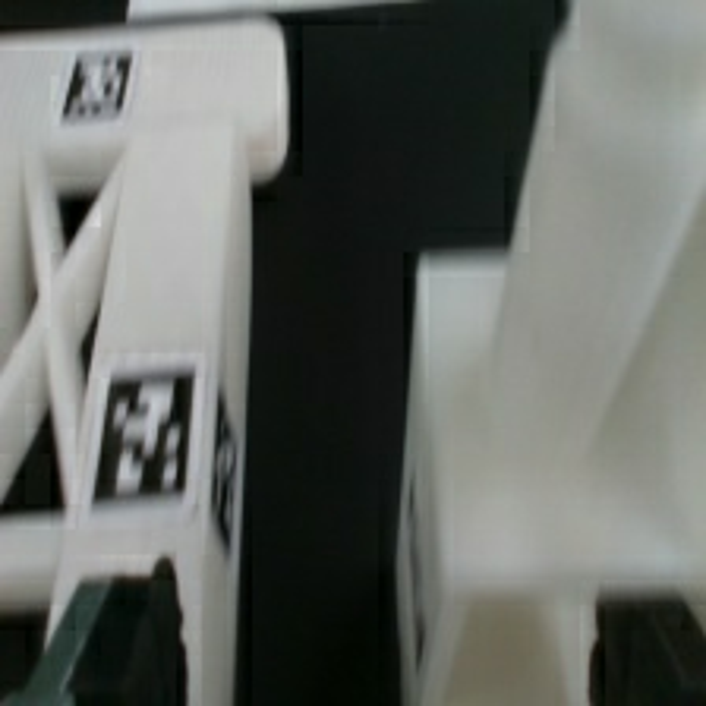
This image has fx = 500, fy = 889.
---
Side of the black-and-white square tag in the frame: left.
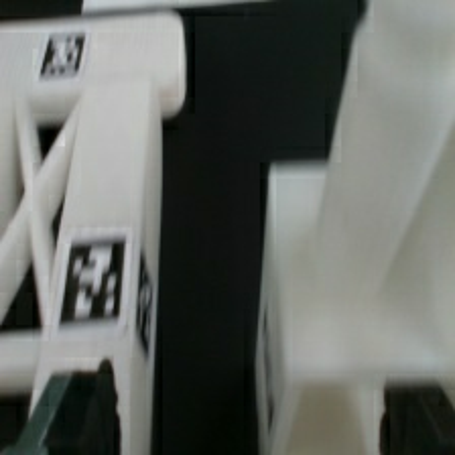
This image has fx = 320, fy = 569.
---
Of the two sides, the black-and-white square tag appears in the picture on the left.
